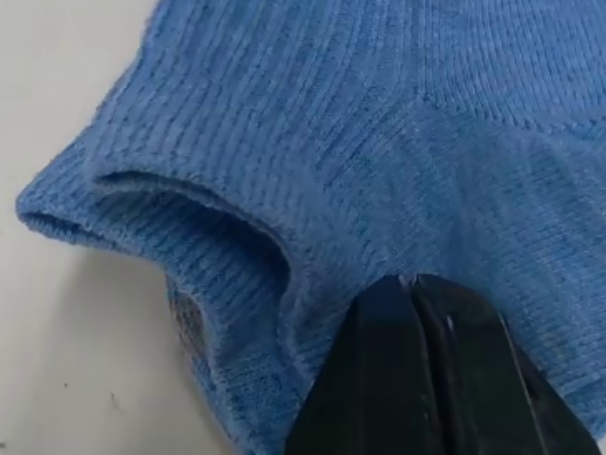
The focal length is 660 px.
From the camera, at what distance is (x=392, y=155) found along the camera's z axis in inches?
4.10

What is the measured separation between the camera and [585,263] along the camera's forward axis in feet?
0.310

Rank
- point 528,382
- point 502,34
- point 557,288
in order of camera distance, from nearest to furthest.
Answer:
1. point 528,382
2. point 557,288
3. point 502,34

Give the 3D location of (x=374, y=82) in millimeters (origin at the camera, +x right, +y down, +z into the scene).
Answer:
(12, -24, 108)

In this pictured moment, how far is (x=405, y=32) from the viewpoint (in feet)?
0.369

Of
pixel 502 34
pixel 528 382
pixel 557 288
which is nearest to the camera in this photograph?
pixel 528 382

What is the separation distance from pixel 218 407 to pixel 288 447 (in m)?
0.033

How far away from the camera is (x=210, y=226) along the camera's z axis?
0.081 m

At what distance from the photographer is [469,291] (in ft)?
0.284

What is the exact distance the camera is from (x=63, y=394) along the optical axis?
10.4cm

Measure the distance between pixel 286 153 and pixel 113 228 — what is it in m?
0.025

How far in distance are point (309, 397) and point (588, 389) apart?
4.5cm

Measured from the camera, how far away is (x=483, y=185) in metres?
0.103

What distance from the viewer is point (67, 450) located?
0.328ft

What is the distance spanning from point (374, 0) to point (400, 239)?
43 millimetres

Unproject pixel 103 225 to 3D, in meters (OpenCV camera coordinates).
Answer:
(-0.023, 0.000, 0.078)

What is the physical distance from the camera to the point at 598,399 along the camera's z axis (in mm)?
92

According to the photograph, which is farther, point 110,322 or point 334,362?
point 110,322

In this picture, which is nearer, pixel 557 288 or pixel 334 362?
pixel 334 362

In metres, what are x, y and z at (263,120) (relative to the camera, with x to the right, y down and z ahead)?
(-0.005, -0.015, 0.091)

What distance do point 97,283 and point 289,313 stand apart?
0.140 feet
